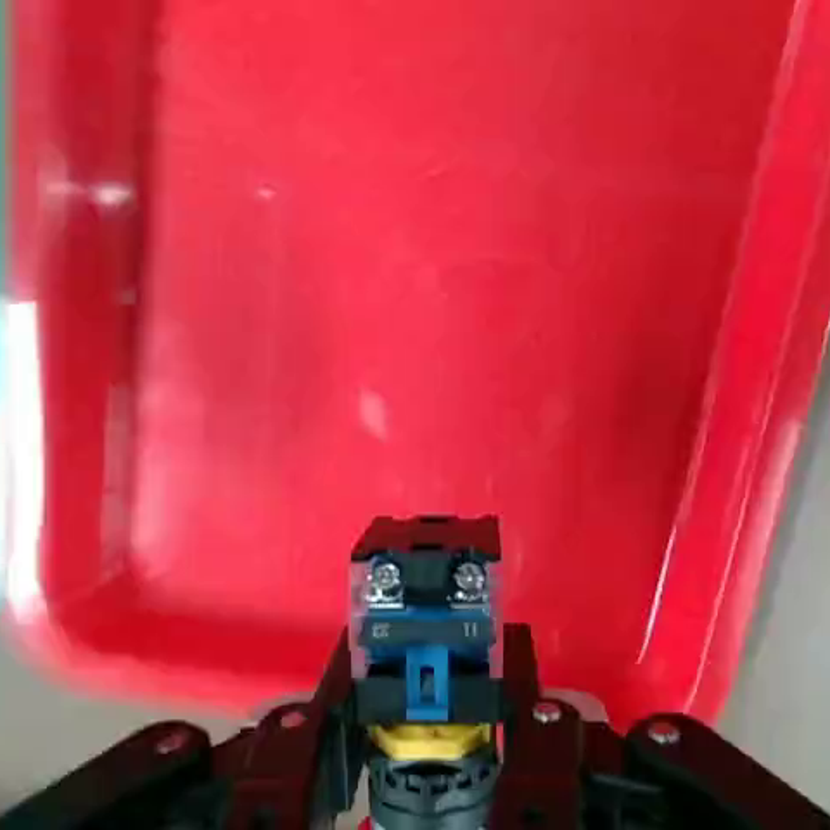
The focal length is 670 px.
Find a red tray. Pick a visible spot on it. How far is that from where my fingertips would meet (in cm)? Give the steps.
Where the fingertips would meet: pixel (441, 652), depth ≈ 15.6 cm
Red tray: pixel (362, 258), depth ≈ 24.1 cm
Forward = object depth − fingertip depth = 24.1 − 15.6 = 8.5 cm
Right of the fingertips ≈ -3.3 cm
Down from the fingertips ≈ -11.2 cm
Distance = √(forward² + right² + down²) = √(8.5² + (-3.3)² + (-11.2)²) = 14.4 cm
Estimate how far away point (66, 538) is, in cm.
24.0
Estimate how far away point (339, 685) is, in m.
0.122
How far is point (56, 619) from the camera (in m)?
0.239
